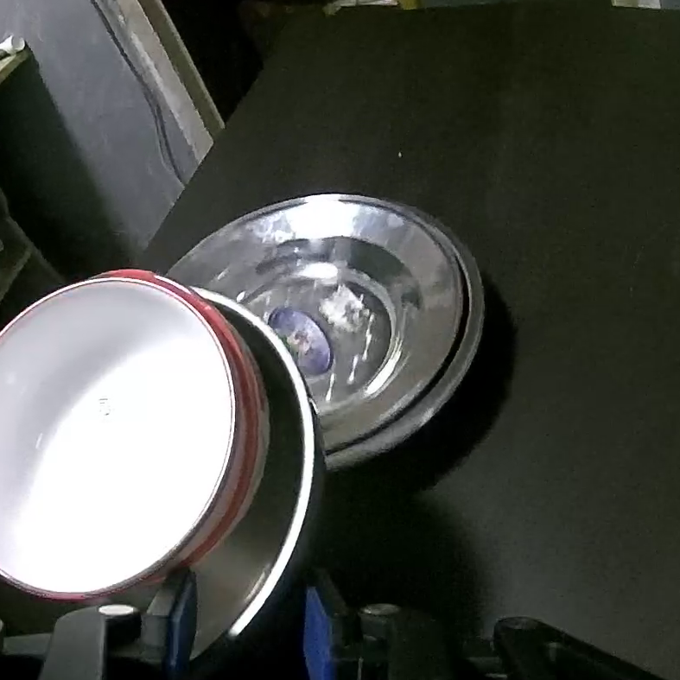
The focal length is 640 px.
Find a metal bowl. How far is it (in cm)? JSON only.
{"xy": [349, 277], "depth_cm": 31.6}
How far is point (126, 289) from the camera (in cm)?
15.9
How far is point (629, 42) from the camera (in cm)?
37.1
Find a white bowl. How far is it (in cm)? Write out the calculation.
Pixel: (95, 422)
Edges: (20, 585), (166, 291)
Size in pixels = √((166 − 20)² + (585 − 291)²) = 328 px
Real size ≈ 7.9 cm
Distance = focal length × real size / size in pixels = 640 × 7.9 / 328 = 15.4 cm
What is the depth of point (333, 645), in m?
0.10
